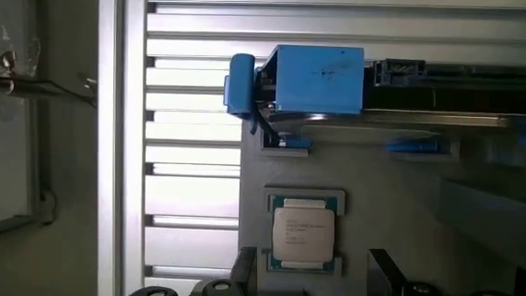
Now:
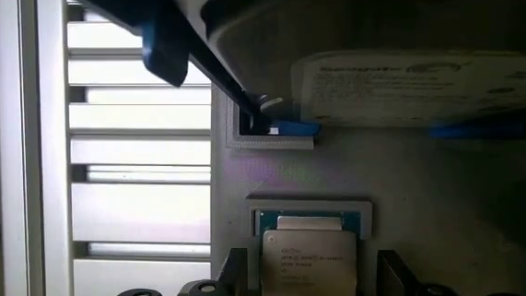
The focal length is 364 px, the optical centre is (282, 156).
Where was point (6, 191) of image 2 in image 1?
[101, 179]
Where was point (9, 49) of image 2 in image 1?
[107, 85]
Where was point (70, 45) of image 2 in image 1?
[147, 83]
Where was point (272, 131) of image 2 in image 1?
[281, 144]
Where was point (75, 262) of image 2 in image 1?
[146, 228]
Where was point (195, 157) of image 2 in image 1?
[230, 159]
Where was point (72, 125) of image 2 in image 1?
[147, 136]
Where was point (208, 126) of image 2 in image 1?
[239, 139]
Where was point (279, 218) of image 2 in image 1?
[285, 200]
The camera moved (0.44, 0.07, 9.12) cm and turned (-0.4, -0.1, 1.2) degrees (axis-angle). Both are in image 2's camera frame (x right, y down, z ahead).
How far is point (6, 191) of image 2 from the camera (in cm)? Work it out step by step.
In image 1: (101, 179)
Lens distortion: small
With the camera's turn undone = (101, 179) rotated by (0.4, 0.1, -1.2) degrees = (102, 180)
Disparity in x = 102 − 6 = 96 px
Pixels from centre = 102 − 282 = -180 px
Depth = (focal length × move right − pixels from centre × move ahead) ÷ disparity = (364 × 0.44 − (-180) × 9.12) ÷ 96 = (160.16 − (-1641.6)) ÷ 96 = 1801.76 ÷ 96 = 18.8 cm
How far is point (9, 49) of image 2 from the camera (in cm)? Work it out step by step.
In image 1: (107, 85)
Lens distortion: small
With the camera's turn undone = (107, 85) rotated by (0.4, 0.1, -1.2) degrees = (106, 86)
Disparity in x = 106 − 9 = 97 px
Pixels from centre = 106 − 282 = -176 px
Depth = (focal length × move right − pixels from centre × move ahead) ÷ disparity = (364 × 0.44 − (-176) × 9.12) ÷ 97 = (160.16 − (-1605.12)) ÷ 97 = 1765.28 ÷ 97 = 18.2 cm
